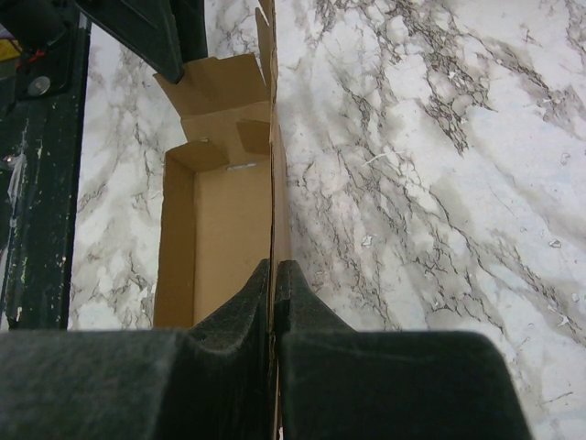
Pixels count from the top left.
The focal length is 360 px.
Prompt: What depth does the camera see the spot at pixel x=525, y=149 at?
Response: 31.1 cm

Prompt: Compare the depth of the spot at pixel x=529, y=230 and the spot at pixel x=414, y=82; which is closer to the camera?
Response: the spot at pixel x=529, y=230

Prompt: What is the depth value of the spot at pixel x=515, y=196?
Response: 29.7 cm

Prompt: how far between the spot at pixel x=170, y=187 and the spot at pixel x=414, y=82
Response: 25.4 cm

